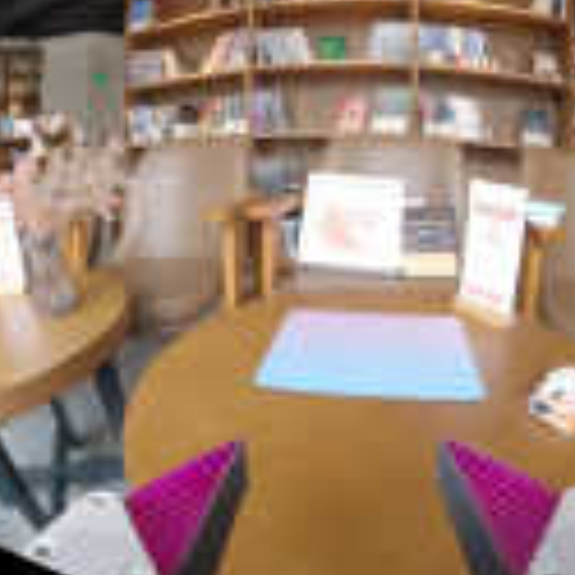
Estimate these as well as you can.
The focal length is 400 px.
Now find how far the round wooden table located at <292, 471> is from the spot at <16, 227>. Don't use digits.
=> seventy-nine centimetres
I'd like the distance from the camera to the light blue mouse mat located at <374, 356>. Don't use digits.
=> fifty centimetres
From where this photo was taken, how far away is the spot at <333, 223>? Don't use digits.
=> one hundred sixteen centimetres
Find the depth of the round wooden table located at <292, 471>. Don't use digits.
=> thirty-three centimetres
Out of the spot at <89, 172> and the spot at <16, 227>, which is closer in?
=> the spot at <89, 172>
